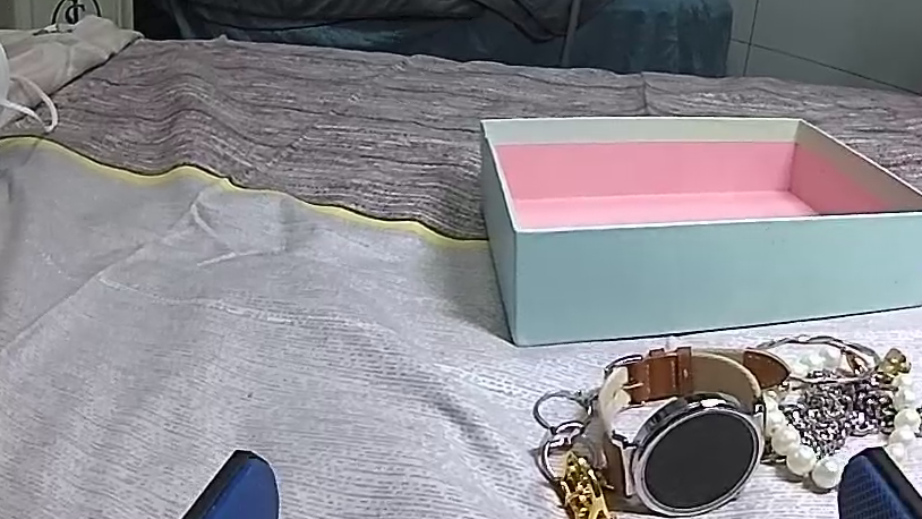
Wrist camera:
the watch at pixel [690, 460] width estimate: 5.1cm
Distance (the pale blue box at pixel [626, 281], the watch at pixel [690, 460]): 8.8cm
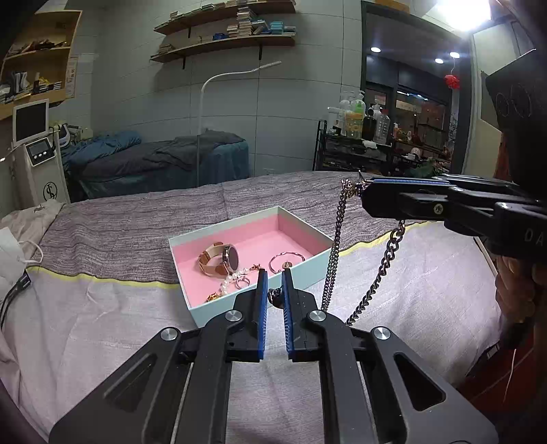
the brown-strap watch at pixel [228, 265] width estimate: 5.8cm
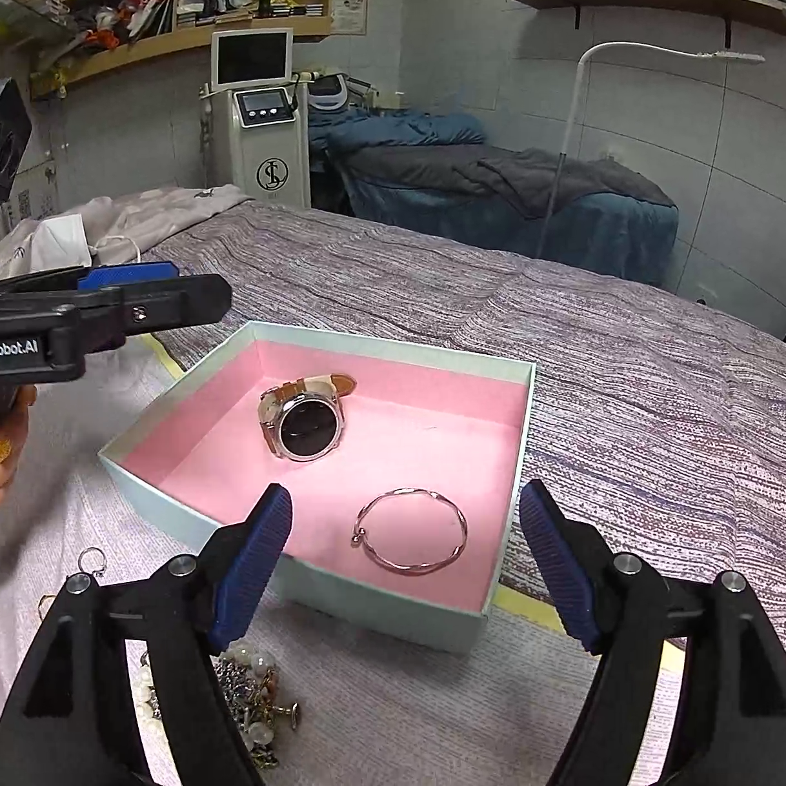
the leather-strapped watch at pixel [298, 414] width estimate: 4.7cm
